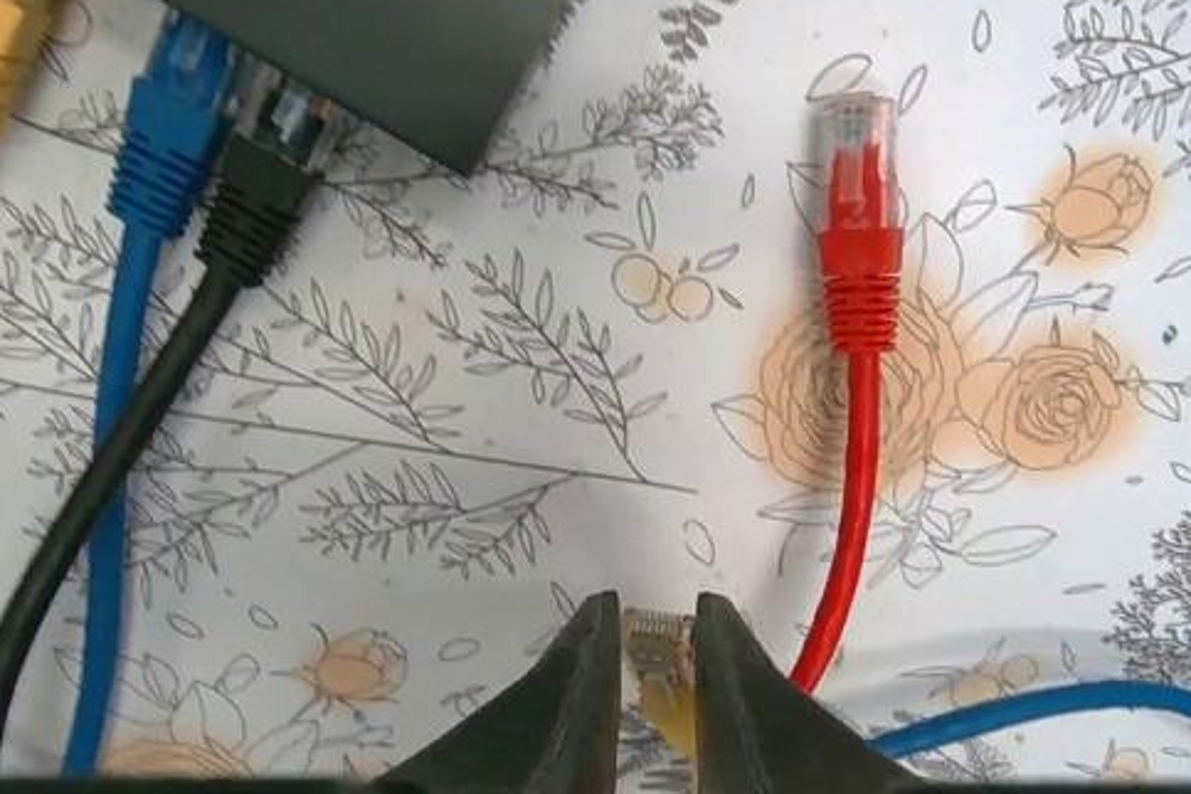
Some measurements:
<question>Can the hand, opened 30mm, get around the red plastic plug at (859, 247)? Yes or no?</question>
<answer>yes</answer>
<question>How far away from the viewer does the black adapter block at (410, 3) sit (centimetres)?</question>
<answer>About 13.5cm.</answer>
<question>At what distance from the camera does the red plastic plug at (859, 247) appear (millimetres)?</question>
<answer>Somewhere near 169mm.</answer>
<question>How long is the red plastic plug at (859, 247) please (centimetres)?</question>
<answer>I make the red plastic plug at (859, 247) about 4.5cm.</answer>
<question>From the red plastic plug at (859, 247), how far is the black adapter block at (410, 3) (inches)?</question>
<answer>approx 3.2in</answer>
